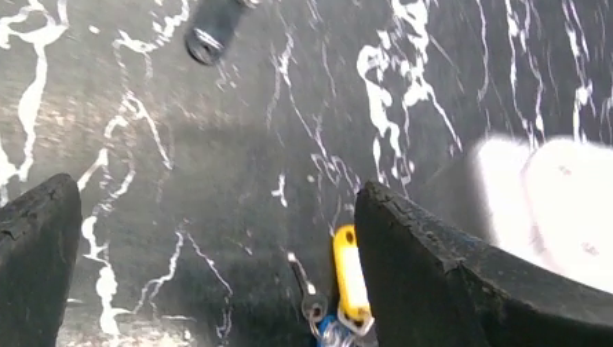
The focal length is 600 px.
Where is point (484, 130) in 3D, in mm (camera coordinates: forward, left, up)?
(403, -113, 29)

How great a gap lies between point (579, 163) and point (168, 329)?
19.4cm

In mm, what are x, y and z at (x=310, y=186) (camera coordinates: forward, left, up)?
(325, -1, -7)

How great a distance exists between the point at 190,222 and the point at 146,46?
8.8 cm

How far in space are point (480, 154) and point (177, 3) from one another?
196 mm

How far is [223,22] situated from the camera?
30.4 centimetres

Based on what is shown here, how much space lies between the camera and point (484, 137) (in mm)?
403

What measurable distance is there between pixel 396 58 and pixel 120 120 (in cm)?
17.7

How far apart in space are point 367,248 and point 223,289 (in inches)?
6.51

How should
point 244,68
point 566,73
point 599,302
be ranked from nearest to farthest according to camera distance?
1. point 599,302
2. point 244,68
3. point 566,73

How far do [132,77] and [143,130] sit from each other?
1.01 inches

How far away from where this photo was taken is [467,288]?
87 mm

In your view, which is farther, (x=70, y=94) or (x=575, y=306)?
(x=70, y=94)

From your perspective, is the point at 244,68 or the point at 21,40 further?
the point at 244,68

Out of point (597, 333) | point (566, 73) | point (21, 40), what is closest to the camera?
point (597, 333)

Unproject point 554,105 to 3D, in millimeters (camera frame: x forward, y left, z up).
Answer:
(445, -174, 49)

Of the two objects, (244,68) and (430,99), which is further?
(430,99)

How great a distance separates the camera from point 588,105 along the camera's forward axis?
1.530ft

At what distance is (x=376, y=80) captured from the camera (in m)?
0.358

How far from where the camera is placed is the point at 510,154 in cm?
14.6

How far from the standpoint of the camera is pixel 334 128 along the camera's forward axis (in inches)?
13.27

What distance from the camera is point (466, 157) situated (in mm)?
150

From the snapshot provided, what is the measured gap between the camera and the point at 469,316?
0.087 meters
